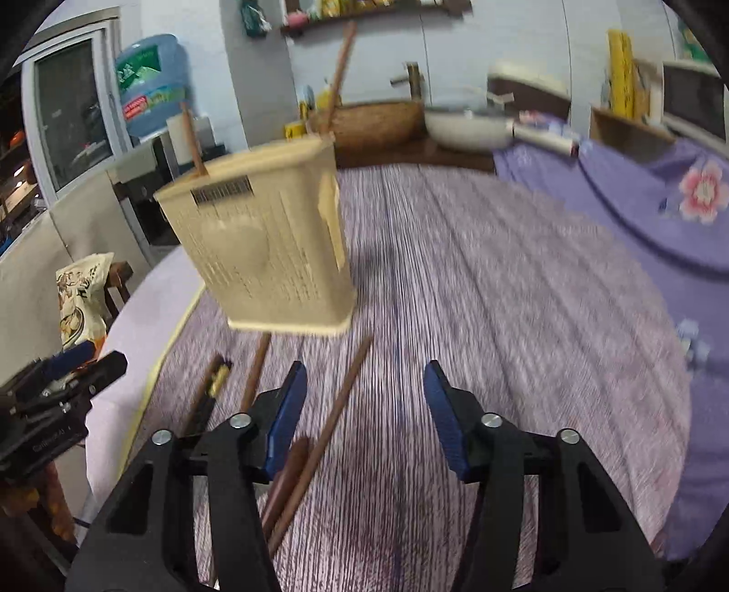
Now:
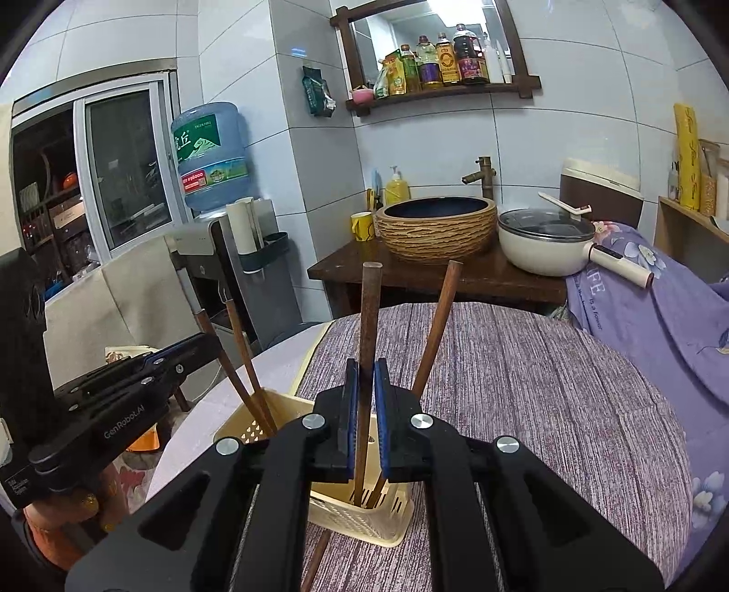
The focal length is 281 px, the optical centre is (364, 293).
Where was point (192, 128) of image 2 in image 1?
[135, 60]
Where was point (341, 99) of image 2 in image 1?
[276, 25]
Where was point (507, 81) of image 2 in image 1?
[437, 2]
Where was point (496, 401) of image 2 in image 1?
[428, 217]
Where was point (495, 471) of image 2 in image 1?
on the gripper
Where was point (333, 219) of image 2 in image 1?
[268, 130]
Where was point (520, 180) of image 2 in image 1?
[448, 84]
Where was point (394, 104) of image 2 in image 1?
[327, 25]
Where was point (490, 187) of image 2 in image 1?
[418, 90]
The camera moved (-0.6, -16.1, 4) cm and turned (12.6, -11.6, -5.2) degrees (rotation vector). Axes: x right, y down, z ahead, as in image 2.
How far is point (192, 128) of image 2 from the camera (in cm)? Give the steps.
Match in image 1: (135, 60)
Lens distortion: too large to triangulate
Estimated depth ≈ 67.1 cm
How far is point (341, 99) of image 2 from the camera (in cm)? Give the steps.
Match in image 1: (276, 25)
Lens distortion: too large to triangulate
Estimated depth ≈ 96.1 cm
